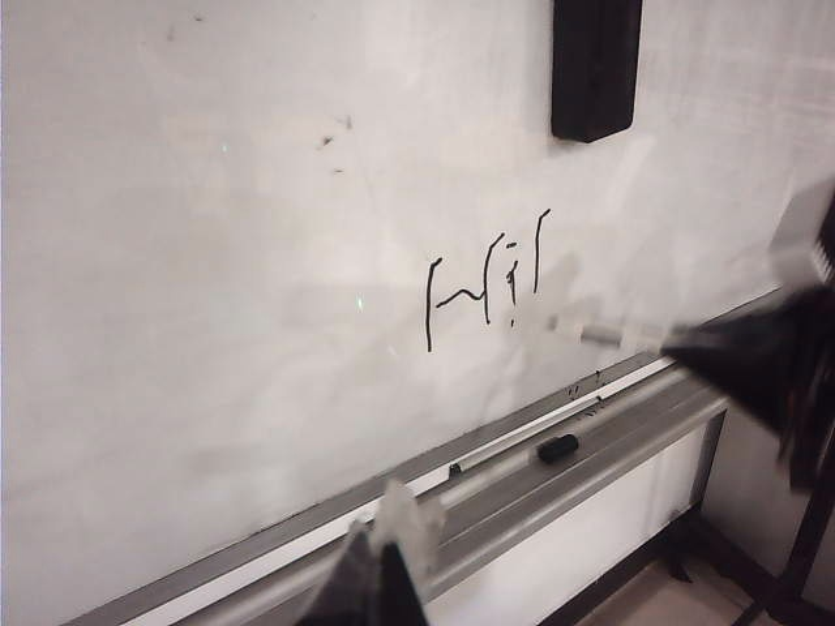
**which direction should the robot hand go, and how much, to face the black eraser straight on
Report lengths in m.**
0.108 right, 0.147 up

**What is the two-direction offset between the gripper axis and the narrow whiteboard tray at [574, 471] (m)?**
0.127 right, 0.148 down

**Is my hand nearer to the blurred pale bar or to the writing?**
writing

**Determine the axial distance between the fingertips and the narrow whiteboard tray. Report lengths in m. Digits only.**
0.212

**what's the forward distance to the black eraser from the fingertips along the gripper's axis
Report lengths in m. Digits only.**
0.224

